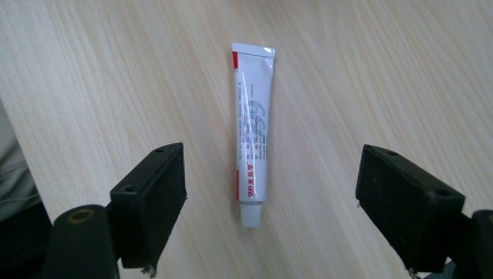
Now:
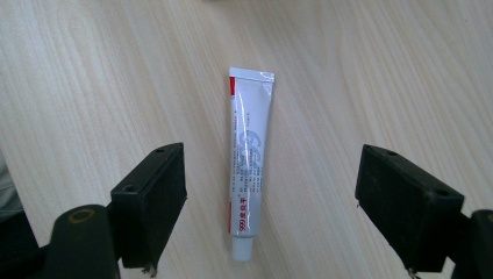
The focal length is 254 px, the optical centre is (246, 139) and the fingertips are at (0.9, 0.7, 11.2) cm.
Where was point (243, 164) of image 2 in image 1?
[249, 132]
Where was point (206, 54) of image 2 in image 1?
[208, 32]
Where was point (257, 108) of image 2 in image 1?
[260, 81]
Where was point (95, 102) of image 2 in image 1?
[103, 79]
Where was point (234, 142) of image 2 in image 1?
[239, 112]
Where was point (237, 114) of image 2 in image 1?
[241, 86]
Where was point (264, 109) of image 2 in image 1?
[267, 82]
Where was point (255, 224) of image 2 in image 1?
[262, 191]
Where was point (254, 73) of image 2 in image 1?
[255, 48]
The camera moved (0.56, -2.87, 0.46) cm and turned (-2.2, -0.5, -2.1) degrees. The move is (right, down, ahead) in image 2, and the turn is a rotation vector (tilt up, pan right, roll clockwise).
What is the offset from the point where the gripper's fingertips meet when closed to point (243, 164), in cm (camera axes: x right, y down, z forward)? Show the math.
Same point in image 1: (249, 132)
Lens distortion: small
With the camera's turn undone = (249, 132) rotated by (2.2, 0.5, 2.1) degrees = (252, 122)
Disparity in y = 122 − 164 = -42 px
Pixels from centre = 122 − 139 = -17 px
Depth = (focal length × move down − pixels from centre × move ahead) ÷ disparity = (254 × (-2.87) − (-17) × 0.46) ÷ (-42) = (-728.98 − (-7.82)) ÷ (-42) = -721.16 ÷ (-42) = 17.2 cm
Right of the camera = (x − centre x) × depth ÷ focal length = (243 − 246) × 17.2 ÷ 254 = -0.2 cm
Down from the camera = (y − centre y) × depth ÷ focal length = (164 − 139) × 17.2 ÷ 254 = 1.7 cm
Offset = (right, down, depth) − fingertips = (-0.2, 1.7, 17.2) − (0.9, 0.7, 11.2) = (-1.1, 1.0, 6.0) cm
Is that point where the fingertips would close? no
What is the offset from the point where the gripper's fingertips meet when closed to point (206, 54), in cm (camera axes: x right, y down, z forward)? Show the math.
Same point in image 1: (208, 32)
Lens distortion: small
With the camera's turn undone = (208, 32) rotated by (2.2, 0.5, 2.1) degrees = (214, 19)
Disparity in y = 19 − 54 = -35 px
Pixels from centre = 19 − 139 = -120 px
Depth = (focal length × move down − pixels from centre × move ahead) ÷ disparity = (254 × (-2.87) − (-120) × 0.46) ÷ (-35) = (-728.98 − (-55.2)) ÷ (-35) = -673.78 ÷ (-35) = 19.3 cm
Right of the camera = (x − centre x) × depth ÷ focal length = (206 − 246) × 19.3 ÷ 254 = -3.0 cm
Down from the camera = (y − centre y) × depth ÷ focal length = (54 − 139) × 19.3 ÷ 254 = -6.5 cm
Offset = (right, down, depth) − fingertips = (-3.0, -6.5, 19.3) − (0.9, 0.7, 11.2) = (-3.9, -7.2, 8.1) cm
Is that point where the fingertips would close? no
